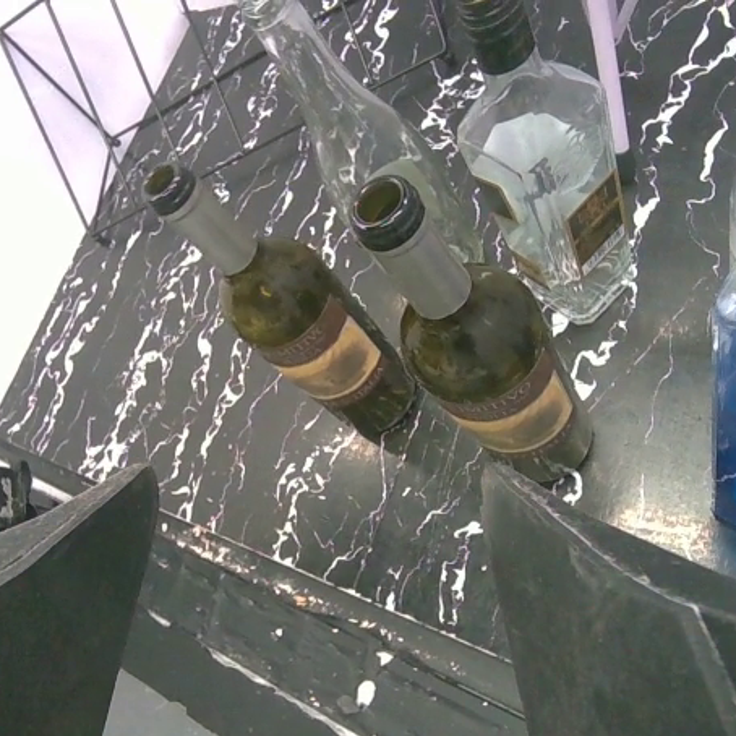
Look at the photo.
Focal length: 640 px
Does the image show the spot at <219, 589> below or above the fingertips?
below
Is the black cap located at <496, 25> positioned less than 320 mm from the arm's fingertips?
yep
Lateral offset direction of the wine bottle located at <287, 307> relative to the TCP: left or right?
left
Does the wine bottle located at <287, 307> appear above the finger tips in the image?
yep
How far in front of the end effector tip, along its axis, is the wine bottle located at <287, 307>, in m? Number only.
0.209
